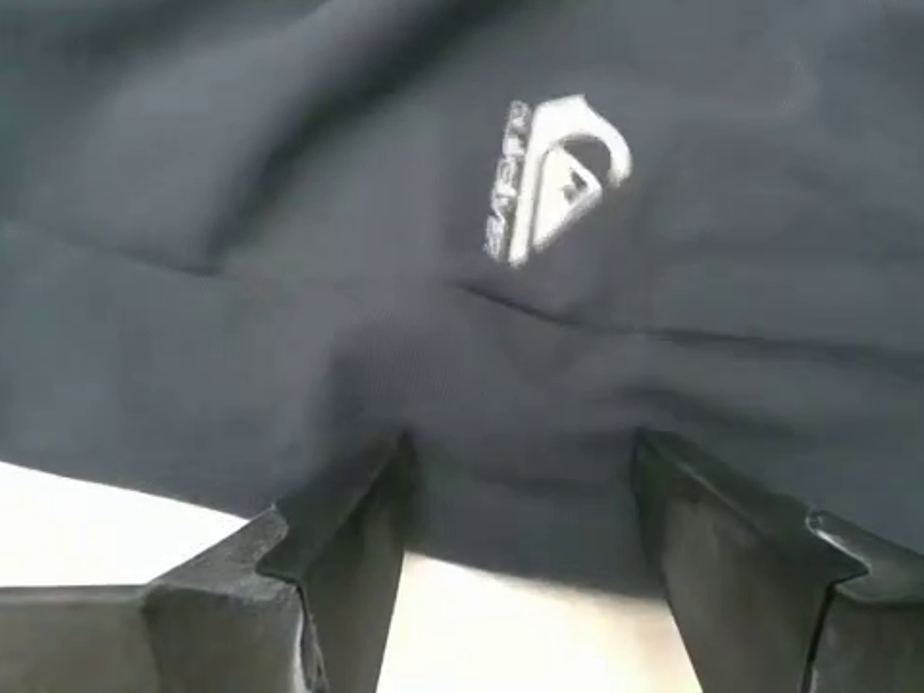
What translation, sideways and vertical only, points the jaws at the small pale logo @ x=557, y=178?
=> Right: 0.9 centimetres, up: 4.6 centimetres
By how much should the gripper move forward to bring its tips level with the small pale logo @ x=557, y=178?
=> 3.4 centimetres
Distance of the hem @ x=518, y=472 from the lens?
=> 11.5 centimetres
